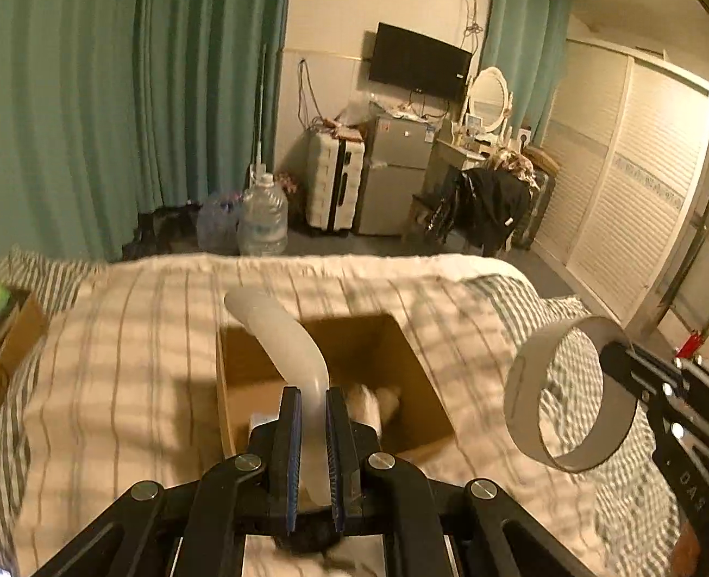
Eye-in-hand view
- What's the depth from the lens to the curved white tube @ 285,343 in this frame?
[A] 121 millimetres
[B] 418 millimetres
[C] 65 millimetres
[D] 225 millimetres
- [A] 121 millimetres
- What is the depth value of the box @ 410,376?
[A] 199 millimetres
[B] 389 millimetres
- [B] 389 millimetres
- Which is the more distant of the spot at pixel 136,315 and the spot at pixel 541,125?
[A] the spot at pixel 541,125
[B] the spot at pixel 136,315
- [A] the spot at pixel 541,125
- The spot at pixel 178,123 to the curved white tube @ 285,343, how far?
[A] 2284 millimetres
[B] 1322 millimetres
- [A] 2284 millimetres
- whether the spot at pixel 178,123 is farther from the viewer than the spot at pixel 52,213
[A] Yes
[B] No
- [A] Yes
